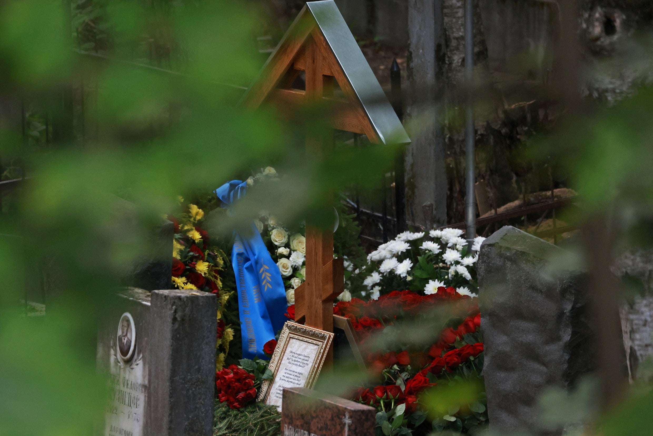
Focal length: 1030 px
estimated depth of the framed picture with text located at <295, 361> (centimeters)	404.4
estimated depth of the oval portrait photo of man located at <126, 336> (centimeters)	336.9
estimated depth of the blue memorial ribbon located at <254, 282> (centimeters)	458.1
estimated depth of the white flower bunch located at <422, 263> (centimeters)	455.2
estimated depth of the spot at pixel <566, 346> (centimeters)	339.8
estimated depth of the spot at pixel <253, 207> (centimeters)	204.9
